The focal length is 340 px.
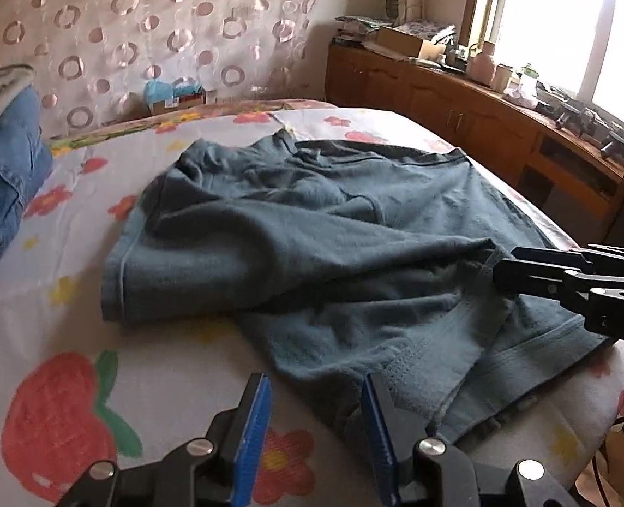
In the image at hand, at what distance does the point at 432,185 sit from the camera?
0.276 m

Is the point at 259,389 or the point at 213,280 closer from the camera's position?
the point at 259,389

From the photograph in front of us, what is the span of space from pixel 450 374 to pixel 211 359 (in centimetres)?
10.8

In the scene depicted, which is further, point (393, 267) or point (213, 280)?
point (393, 267)

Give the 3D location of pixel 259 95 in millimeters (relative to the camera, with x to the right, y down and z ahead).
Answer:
(-328, -1003, 1929)

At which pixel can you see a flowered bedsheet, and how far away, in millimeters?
(48, 427), 103 millimeters

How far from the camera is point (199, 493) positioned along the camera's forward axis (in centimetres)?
5.8

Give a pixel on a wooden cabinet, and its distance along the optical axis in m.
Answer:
[485, 115], 1.192 m

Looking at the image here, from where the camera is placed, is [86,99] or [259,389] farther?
[86,99]

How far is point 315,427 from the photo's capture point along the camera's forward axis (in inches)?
4.90

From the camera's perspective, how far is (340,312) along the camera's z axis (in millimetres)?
158

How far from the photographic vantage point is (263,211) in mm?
181

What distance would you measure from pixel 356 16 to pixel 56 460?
248.8 centimetres

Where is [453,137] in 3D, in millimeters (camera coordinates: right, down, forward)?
(636, -550, 1382)

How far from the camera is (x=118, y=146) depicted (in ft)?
1.065

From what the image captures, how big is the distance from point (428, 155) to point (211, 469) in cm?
34.3

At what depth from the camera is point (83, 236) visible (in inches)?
8.03

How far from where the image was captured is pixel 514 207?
0.933ft

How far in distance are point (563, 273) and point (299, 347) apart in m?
0.139
